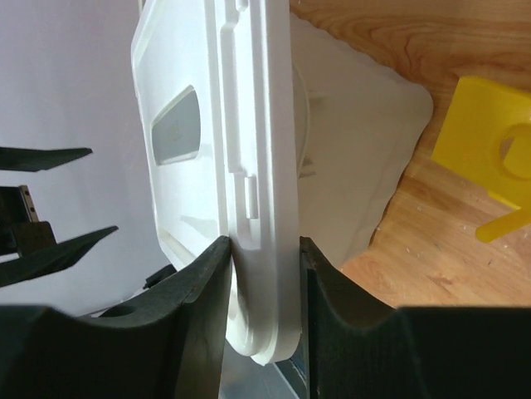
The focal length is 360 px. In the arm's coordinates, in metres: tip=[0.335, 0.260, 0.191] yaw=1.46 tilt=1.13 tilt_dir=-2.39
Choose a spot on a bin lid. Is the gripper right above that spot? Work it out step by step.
Bin lid: pixel (211, 46)
Spot straight below the gripper: (489, 194)
Error right in the image ≈ -0.018 m
Error up in the image ≈ 0.079 m
Image right, in the arm's axes = (cos(yaw), sin(yaw)) = (cos(1.46), sin(1.46)) = (0.111, 0.994)
Image up, in the arm's axes = (-sin(yaw), cos(yaw)) = (-0.994, 0.111)
Move = error right × image right + error up × image up = -0.018 × (0.111, 0.994) + 0.079 × (-0.994, 0.111) = (-0.081, -0.009) m
New position = tip + move = (0.335, 0.260) + (-0.081, -0.009) = (0.254, 0.251) m
Length of the move = √((-0.081)² + (-0.009)²) = 0.081 m
Lined up (within 0.02 m)? 0.081 ≥ 0.02, so no
